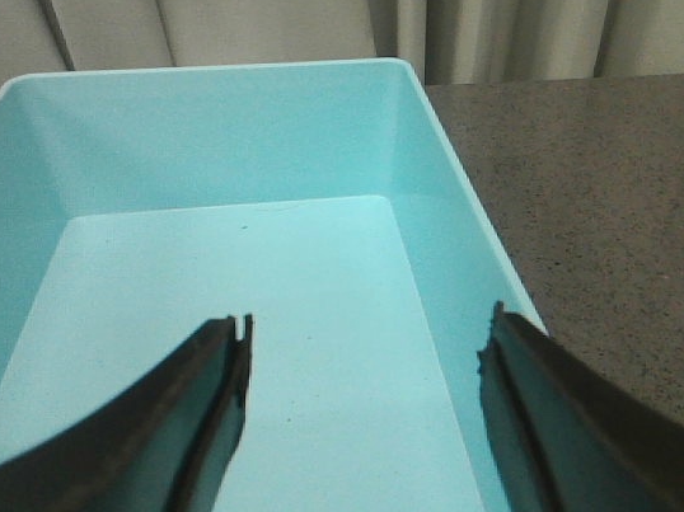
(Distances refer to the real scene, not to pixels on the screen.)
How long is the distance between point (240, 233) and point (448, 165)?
16.9cm

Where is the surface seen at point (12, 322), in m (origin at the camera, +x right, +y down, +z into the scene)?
(-0.173, 0.034, 0.340)

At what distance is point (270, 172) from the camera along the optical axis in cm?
42.3

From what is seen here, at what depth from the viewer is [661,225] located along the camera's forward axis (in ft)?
1.38

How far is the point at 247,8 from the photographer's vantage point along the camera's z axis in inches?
21.29

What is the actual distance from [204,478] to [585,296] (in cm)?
31.5

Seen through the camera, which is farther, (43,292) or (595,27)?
(595,27)

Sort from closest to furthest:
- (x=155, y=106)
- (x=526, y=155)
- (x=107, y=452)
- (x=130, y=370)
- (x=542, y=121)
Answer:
(x=107, y=452)
(x=130, y=370)
(x=155, y=106)
(x=526, y=155)
(x=542, y=121)

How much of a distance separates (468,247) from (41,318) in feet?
0.79

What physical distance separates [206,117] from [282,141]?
0.05 m

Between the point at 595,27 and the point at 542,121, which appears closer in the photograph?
the point at 542,121

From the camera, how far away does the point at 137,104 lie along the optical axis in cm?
38.4

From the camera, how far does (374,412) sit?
1.000 ft

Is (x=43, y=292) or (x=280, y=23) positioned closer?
(x=43, y=292)

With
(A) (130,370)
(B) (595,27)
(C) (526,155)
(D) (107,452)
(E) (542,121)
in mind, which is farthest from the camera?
(B) (595,27)

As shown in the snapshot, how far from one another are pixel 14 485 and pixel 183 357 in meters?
0.03

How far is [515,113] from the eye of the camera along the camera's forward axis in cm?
55.3

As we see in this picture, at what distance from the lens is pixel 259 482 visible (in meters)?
0.28

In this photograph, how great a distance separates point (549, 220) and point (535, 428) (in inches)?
13.94

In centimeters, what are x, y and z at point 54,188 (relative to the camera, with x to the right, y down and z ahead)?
(-18.3, -4.3, 40.3)

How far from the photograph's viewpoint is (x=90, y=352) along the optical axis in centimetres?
33.7

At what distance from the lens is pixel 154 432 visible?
0.261 ft

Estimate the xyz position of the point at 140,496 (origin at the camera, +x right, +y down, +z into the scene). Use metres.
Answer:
(-0.024, 0.028, 0.077)
